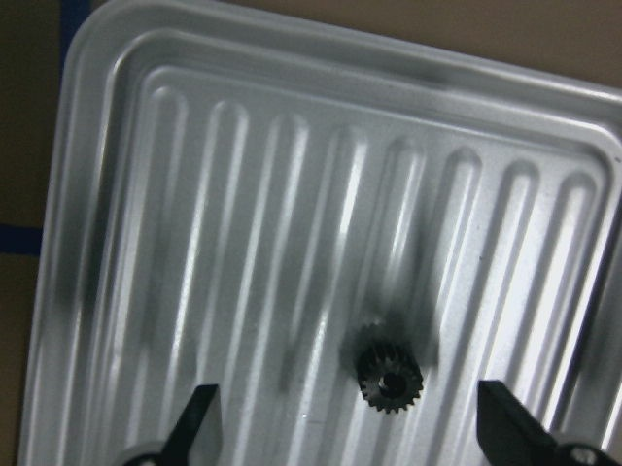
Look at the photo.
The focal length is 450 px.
**gripper to the ribbed tray at pixel (88,194) move?? left right up down fwd back
a: left 9 centimetres, down 7 centimetres, back 0 centimetres b: left 9 centimetres, up 7 centimetres, back 0 centimetres c: right 9 centimetres, down 7 centimetres, back 0 centimetres d: right 9 centimetres, up 7 centimetres, back 0 centimetres**
b

